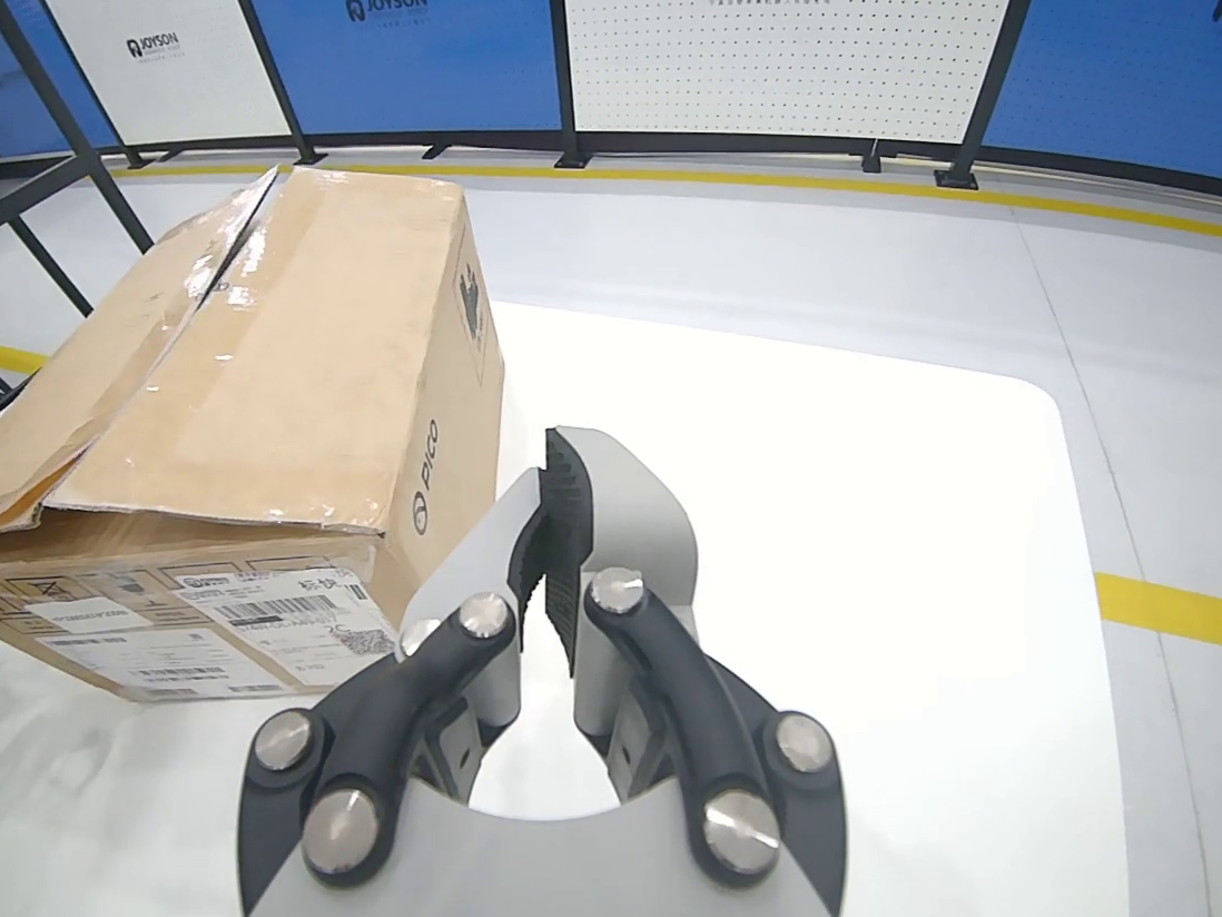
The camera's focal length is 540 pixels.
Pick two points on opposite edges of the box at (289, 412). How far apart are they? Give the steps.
Real size ~ 36.0 cm
Edge pixels: (79, 677), (462, 196)
Apparent size = sqrt((462 - 79)**2 + (677 - 196)**2) = 615 px
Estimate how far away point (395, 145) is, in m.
2.612
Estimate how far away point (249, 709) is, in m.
0.321
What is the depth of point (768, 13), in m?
1.723
